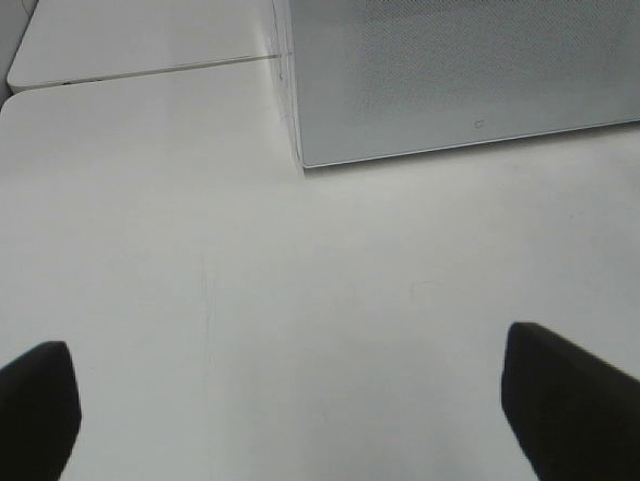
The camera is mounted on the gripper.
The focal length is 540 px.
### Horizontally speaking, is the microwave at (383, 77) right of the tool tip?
Yes

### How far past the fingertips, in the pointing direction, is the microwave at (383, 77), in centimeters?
38.0 centimeters

